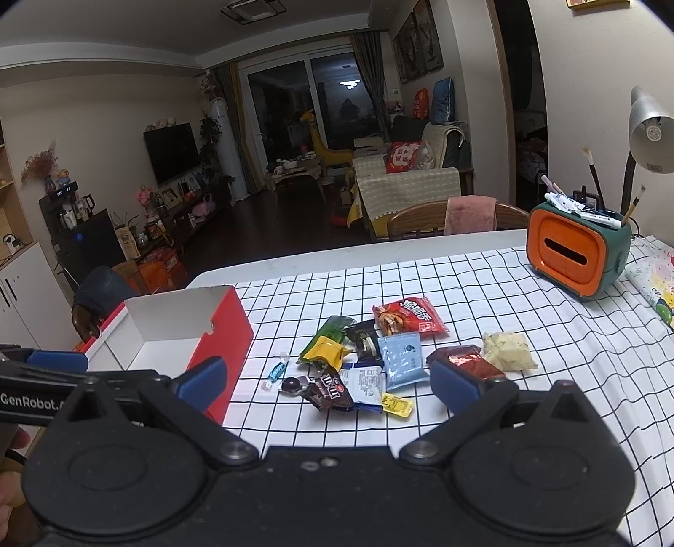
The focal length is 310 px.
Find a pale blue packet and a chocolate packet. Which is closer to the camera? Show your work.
Pale blue packet: pixel (401, 350), depth ≈ 42.6 cm
Chocolate packet: pixel (326, 392), depth ≈ 36.0 cm
Compare the depths: 36.0 < 42.6
Closer to the camera: chocolate packet
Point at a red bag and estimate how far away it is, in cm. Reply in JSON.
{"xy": [422, 103], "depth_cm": 272.2}
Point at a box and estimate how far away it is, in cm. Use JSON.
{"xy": [164, 333], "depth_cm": 58.6}
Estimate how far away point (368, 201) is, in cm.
210.5
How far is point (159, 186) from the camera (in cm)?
327.8
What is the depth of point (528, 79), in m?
2.997
